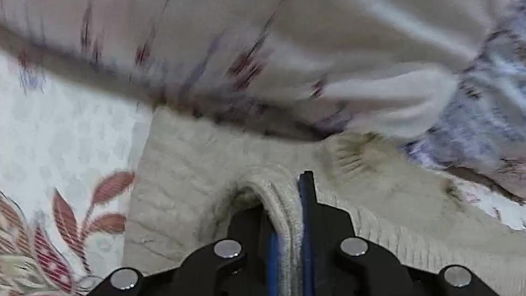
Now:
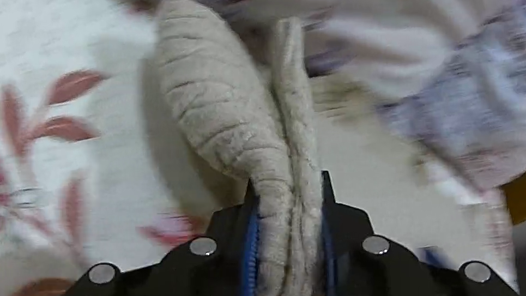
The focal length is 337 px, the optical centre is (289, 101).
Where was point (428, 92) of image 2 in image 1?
[444, 122]
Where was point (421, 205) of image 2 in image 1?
[458, 229]
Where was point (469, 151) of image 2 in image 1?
[500, 166]
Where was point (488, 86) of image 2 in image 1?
[503, 100]
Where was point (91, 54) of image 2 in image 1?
[124, 155]
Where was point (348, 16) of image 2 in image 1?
[344, 78]
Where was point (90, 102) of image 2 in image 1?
[131, 197]
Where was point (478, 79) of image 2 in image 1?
[491, 97]
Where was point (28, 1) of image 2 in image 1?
[59, 117]
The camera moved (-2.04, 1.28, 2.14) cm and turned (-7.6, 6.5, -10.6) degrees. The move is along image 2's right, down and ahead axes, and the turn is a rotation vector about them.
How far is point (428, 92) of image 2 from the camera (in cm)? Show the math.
Match in image 1: (444, 122)
Lens distortion: too large to triangulate
Depth by eye ≈ 35.9 cm
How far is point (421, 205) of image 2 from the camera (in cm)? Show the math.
Match in image 1: (458, 229)
Lens distortion: too large to triangulate
Depth by eye ≈ 33.3 cm
